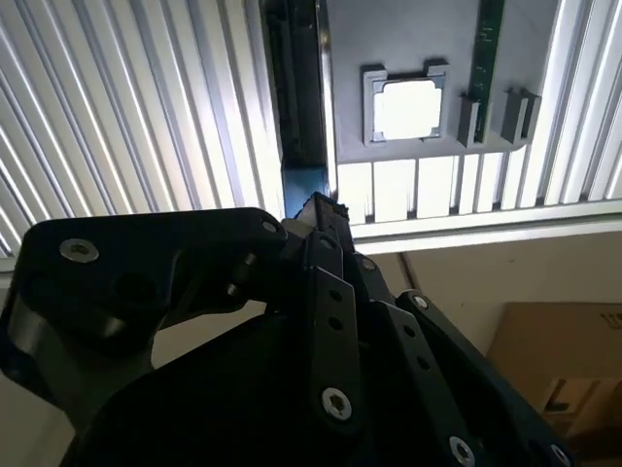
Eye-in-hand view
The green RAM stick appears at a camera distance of 26.0 cm.
